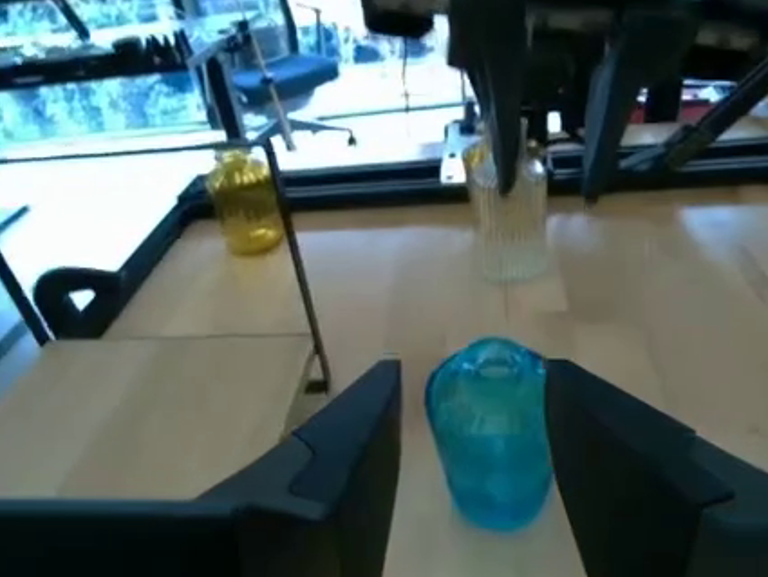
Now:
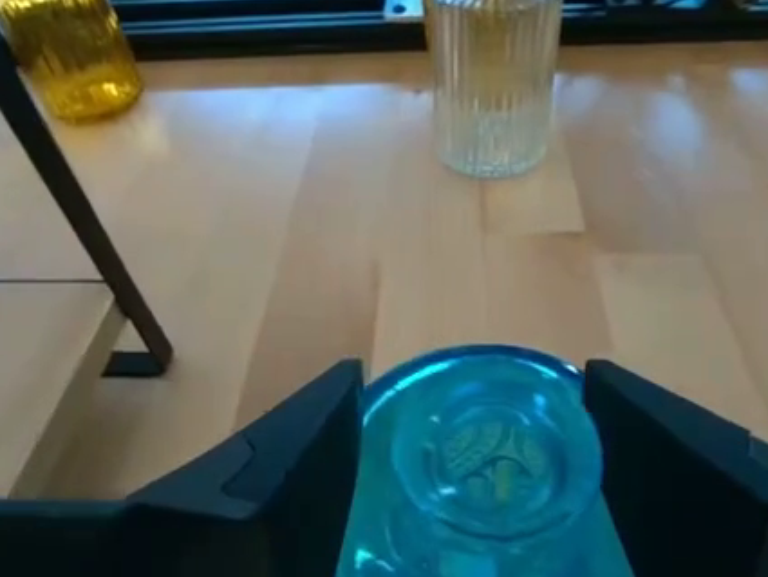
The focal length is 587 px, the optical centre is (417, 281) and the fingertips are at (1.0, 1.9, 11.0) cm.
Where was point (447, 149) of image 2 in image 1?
[483, 266]
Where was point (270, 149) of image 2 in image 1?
[369, 268]
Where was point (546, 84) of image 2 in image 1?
[542, 228]
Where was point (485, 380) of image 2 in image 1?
[494, 347]
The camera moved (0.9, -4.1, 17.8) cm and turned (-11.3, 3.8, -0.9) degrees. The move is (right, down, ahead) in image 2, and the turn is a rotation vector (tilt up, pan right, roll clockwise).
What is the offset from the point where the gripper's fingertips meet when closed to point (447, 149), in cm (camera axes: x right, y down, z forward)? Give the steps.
In image 1: (483, 266)
Lens distortion: small
With the camera's turn undone = (483, 266) rotated by (11.3, -3.8, 0.9) degrees = (446, 149)
Disparity in x = 446 - 447 = -1 px, too small to triangulate
Depth ≈ 30.0 cm
Right of the camera = (x - centre x) × depth / focal length = (447 - 417) × 30.0 / 587 = 1.5 cm
Down from the camera = (y - centre y) × depth / focal length = (149 - 281) × 30.0 / 587 = -6.7 cm
From the fingertips = (right, down, depth) - fingertips = (1.5, -6.7, 30.0) - (1.0, 1.9, 11.0) = (0.5, -8.6, 19.0) cm
Between the fingers? no
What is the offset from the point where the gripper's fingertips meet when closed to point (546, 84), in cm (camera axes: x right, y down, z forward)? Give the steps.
In image 1: (542, 228)
Lens distortion: small
With the camera's turn undone = (542, 228) rotated by (11.3, -3.8, 0.9) degrees = (507, 111)
Disparity in x = 507 - 546 = -39 px
Pixels from centre = 507 - 417 = 90 px
Depth = (focal length × move right - pixels from centre × move ahead) / disparity = (587 × 0.9 - 90 × 17.8) / (-39) = (528.3 - 1602) / (-39) = -1073.7 / (-39) = 27.5 cm
Right of the camera = (x - centre x) × depth / focal length = (546 - 417) × 27.5 / 587 = 6.0 cm
Down from the camera = (y - centre y) × depth / focal length = (84 - 281) × 27.5 / 587 = -9.2 cm
From the fingertips = (right, down, depth) - fingertips = (6.0, -9.2, 27.5) - (1.0, 1.9, 11.0) = (5.0, -11.1, 16.5) cm
Between the fingers? no
